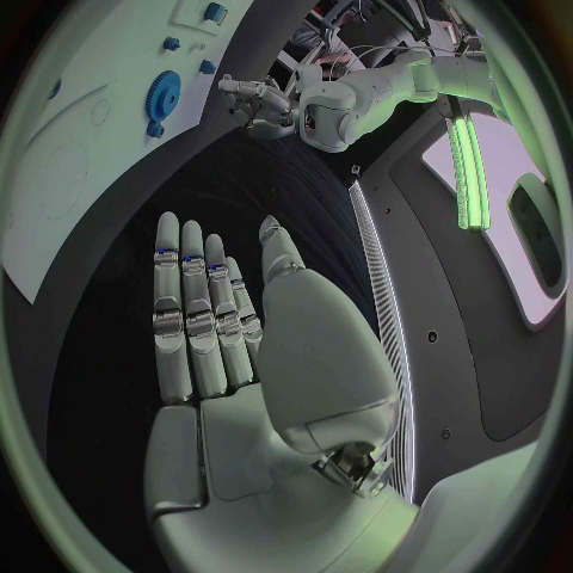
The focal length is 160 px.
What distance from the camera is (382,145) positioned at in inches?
79.36

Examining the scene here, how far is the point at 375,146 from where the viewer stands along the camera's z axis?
6.773ft
